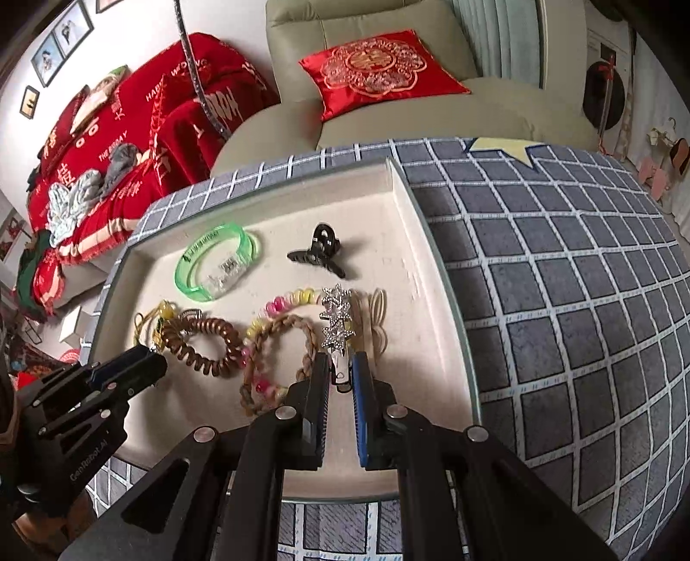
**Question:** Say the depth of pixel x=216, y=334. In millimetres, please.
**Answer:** approximately 160 mm

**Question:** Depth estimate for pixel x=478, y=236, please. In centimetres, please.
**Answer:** approximately 16.8 cm

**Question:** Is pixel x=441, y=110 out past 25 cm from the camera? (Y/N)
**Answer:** Y

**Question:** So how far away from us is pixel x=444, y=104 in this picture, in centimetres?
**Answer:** approximately 46.5 cm

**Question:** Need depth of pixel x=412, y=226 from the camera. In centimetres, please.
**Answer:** approximately 16.4 cm

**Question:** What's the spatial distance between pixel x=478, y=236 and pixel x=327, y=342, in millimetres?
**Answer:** approximately 129 mm

